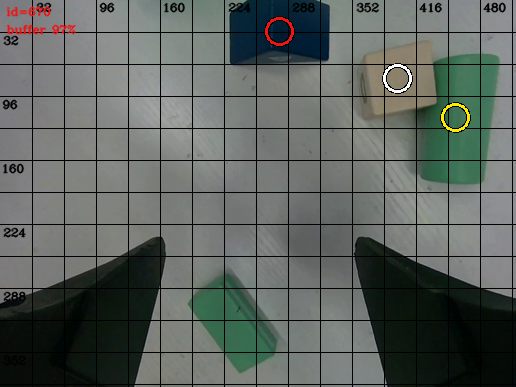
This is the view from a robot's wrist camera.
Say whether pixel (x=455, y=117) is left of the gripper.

no

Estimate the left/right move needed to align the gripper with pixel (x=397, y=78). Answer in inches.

right: 2.6 inches

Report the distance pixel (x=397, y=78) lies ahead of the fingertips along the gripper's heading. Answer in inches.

2.4 inches

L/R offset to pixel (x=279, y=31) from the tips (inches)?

right: 0.3 inches

